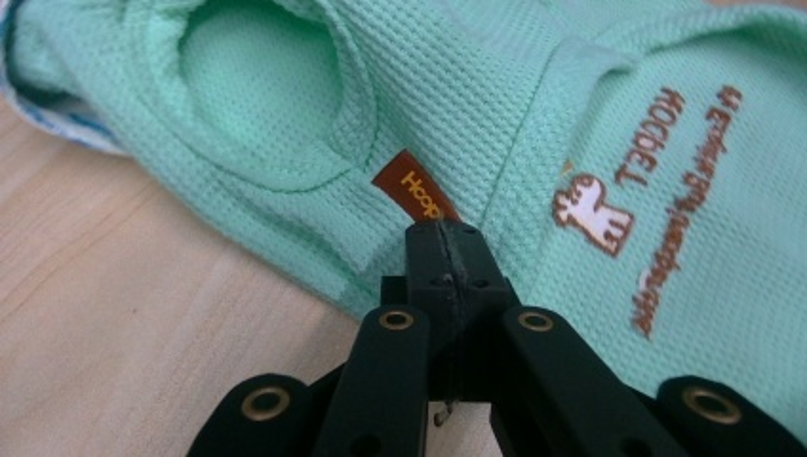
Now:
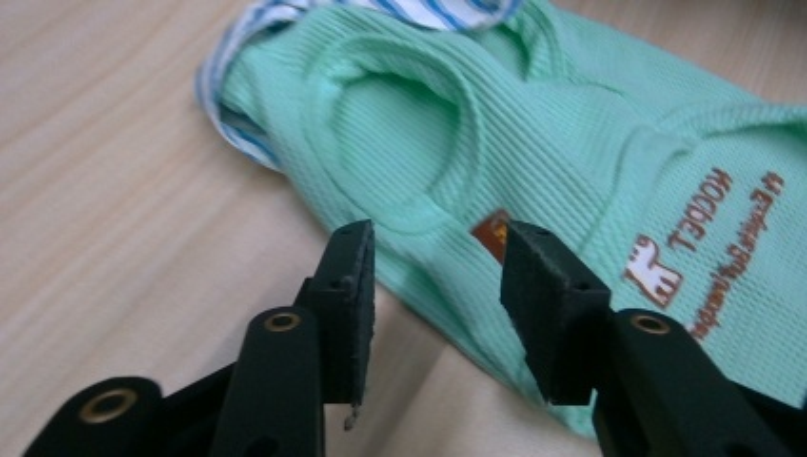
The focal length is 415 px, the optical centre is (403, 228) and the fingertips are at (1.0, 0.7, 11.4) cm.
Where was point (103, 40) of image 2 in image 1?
out of view
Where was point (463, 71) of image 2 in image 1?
out of view
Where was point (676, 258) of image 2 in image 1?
[626, 195]
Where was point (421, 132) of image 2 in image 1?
[304, 65]
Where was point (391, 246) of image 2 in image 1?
[274, 211]
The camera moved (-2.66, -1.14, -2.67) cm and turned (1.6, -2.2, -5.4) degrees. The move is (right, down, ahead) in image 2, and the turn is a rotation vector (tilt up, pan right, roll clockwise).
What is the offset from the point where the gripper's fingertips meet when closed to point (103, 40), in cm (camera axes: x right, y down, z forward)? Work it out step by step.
In image 1: out of view, so can't triangulate
Estimated depth: about 17.1 cm
Right of the camera = (x - centre x) * depth / focal length = (103 - 403) * 17.1 / 415 = -12.4 cm
Down from the camera = (y - centre y) * depth / focal length = (40 - 228) * 17.1 / 415 = -7.7 cm
From the fingertips = (right, down, depth) - fingertips = (-12.4, -7.7, 17.1) - (1.0, 0.7, 11.4) = (-13.4, -8.4, 5.7) cm
Would closing now pinch that exact spot? no
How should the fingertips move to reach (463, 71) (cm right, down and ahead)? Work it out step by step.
In image 1: out of view, so can't triangulate
Estimated depth: about 15.1 cm
Right of the camera = (x - centre x) * depth / focal length = (463 - 403) * 15.1 / 415 = 2.2 cm
Down from the camera = (y - centre y) * depth / focal length = (71 - 228) * 15.1 / 415 = -5.7 cm
From the fingertips = (right, down, depth) - fingertips = (2.2, -5.7, 15.1) - (1.0, 0.7, 11.4) = (1.2, -6.4, 3.7) cm
Would closing now pinch that exact spot? no
